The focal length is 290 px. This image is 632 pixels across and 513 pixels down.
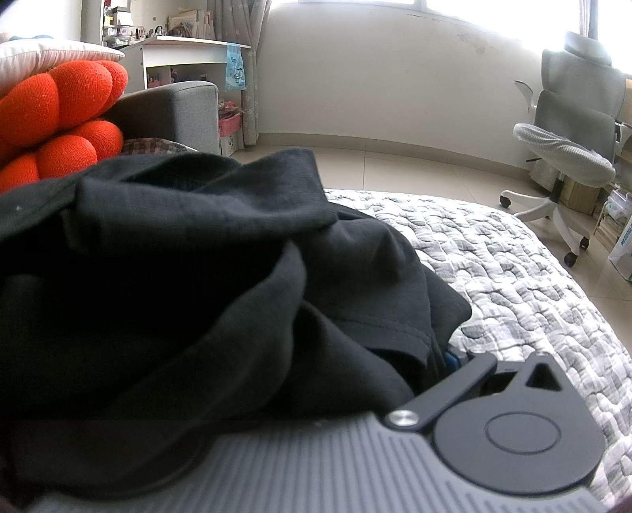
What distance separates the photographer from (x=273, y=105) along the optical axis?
5.980ft

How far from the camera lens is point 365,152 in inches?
73.48

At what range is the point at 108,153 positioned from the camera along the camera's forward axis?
1.318 feet

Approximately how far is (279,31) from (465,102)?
134.3 centimetres

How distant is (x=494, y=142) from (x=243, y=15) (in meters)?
1.91

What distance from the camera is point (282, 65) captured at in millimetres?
1646

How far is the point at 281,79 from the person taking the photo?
1709 mm

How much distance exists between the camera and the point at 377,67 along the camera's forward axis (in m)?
1.58

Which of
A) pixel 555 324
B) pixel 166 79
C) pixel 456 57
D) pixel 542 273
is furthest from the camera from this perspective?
pixel 456 57

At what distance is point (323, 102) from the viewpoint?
5.818 ft

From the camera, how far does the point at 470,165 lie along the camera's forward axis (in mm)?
1811

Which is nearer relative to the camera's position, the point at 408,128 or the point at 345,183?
the point at 345,183

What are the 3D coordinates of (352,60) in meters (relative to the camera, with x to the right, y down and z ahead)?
(0.231, -1.308, 1.576)

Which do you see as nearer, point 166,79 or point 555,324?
point 555,324

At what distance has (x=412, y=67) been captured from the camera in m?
1.53

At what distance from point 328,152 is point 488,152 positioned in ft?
3.80

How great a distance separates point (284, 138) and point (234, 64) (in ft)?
2.29

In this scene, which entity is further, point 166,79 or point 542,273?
point 166,79

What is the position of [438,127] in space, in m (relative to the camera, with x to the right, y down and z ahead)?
(0.825, -0.920, 1.734)

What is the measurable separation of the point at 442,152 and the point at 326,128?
2.709 feet

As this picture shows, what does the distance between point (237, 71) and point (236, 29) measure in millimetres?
426

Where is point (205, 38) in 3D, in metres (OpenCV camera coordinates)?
(-0.710, -1.427, 1.363)

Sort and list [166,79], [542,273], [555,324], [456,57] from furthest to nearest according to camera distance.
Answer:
[456,57], [166,79], [542,273], [555,324]
